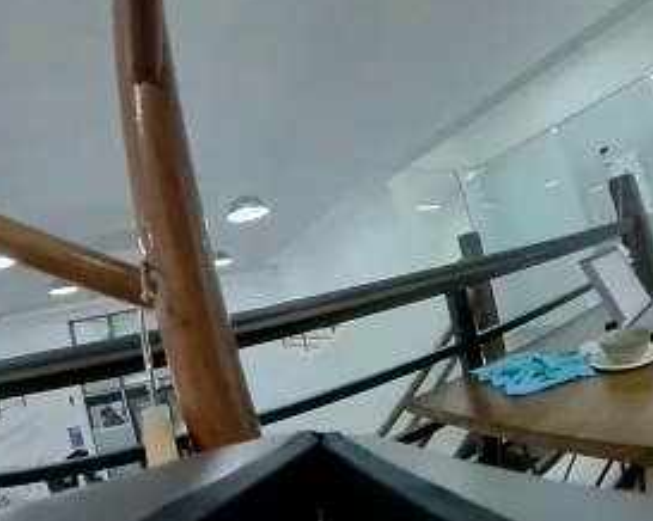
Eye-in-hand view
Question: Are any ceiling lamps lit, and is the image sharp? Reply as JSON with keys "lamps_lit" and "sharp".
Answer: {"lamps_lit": true, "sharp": false}

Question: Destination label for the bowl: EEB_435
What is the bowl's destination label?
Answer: The bowl's destination label is EEB_435.

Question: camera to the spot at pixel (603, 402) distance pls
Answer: 0.48 metres

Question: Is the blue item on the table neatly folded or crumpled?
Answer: It is crumpled.

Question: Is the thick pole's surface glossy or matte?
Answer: The pole's surface is glossy, with shiny highlights.

